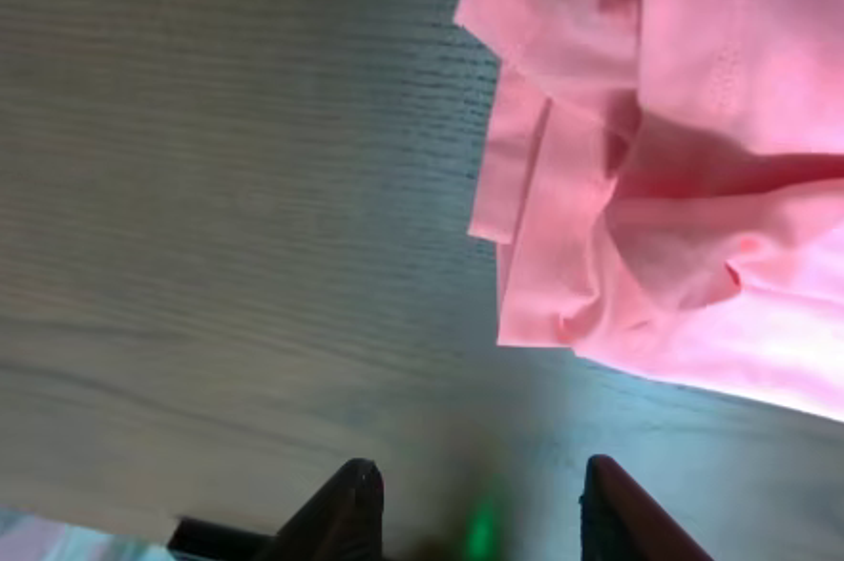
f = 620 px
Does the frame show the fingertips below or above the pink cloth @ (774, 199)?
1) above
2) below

2)

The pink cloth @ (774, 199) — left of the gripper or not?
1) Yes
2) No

2)

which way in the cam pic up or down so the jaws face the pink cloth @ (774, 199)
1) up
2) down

1)

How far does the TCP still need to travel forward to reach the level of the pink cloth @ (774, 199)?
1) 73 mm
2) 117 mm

1)

